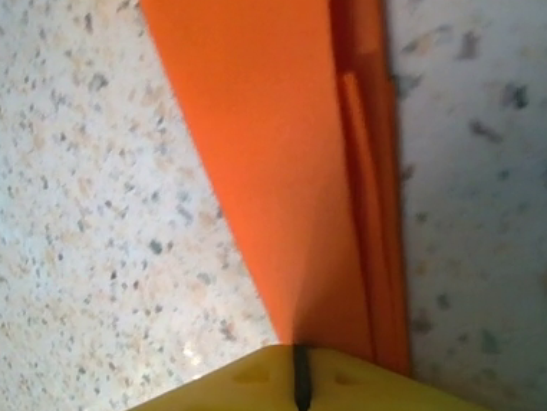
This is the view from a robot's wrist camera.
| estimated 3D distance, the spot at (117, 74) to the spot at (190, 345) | 6.0 centimeters |
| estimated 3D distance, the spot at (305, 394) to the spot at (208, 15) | 5.7 centimeters |
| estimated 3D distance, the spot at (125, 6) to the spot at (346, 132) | 5.4 centimeters |
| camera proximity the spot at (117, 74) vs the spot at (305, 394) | The spot at (305, 394) |
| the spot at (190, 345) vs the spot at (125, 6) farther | The spot at (190, 345) |
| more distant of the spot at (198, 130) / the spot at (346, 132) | The spot at (198, 130) |
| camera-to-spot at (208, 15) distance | 8.6 centimeters |
